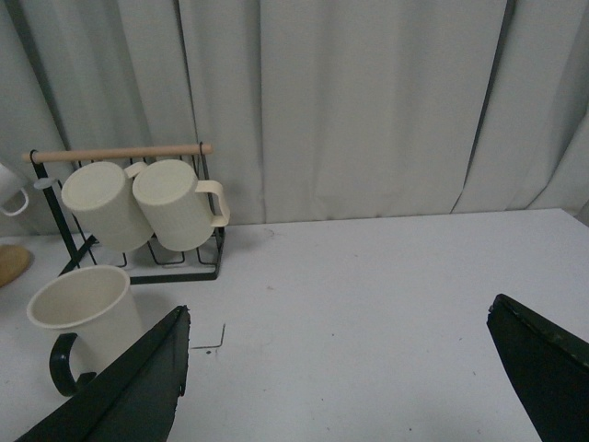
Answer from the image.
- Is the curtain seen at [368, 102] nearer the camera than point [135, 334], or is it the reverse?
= point [135, 334]
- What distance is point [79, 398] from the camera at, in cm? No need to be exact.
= 7
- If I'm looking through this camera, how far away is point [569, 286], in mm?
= 491
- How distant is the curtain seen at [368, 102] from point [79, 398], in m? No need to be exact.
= 0.52
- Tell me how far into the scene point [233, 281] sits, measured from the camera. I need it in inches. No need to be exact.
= 20
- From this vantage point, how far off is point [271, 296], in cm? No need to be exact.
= 48
